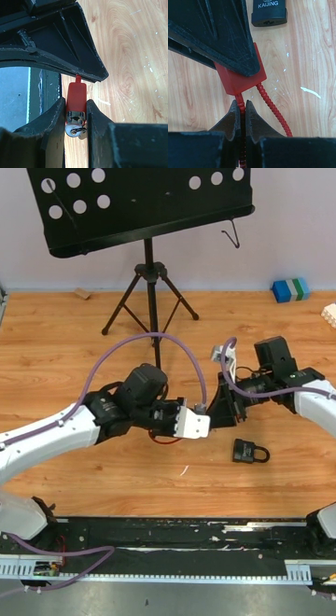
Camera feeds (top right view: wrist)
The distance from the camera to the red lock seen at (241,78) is 11 cm.
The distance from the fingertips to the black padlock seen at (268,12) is 16 cm.
